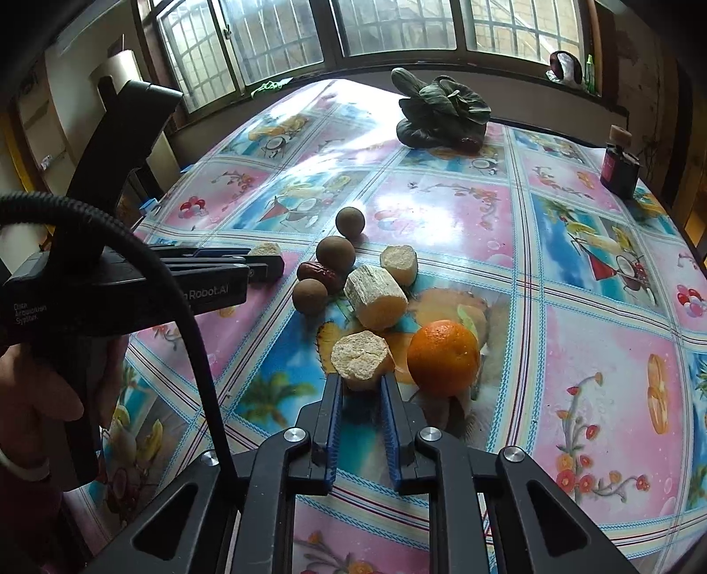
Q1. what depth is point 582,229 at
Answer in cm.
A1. About 17.2 cm.

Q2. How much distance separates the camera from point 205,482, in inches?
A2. Point 205,482 sits about 2.1 in away.

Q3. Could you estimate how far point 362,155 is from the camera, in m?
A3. It's about 0.317 m away.

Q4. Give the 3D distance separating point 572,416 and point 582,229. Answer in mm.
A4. 175 mm

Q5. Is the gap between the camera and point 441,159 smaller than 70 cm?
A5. yep

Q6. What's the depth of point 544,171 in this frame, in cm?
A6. 24.2 cm.

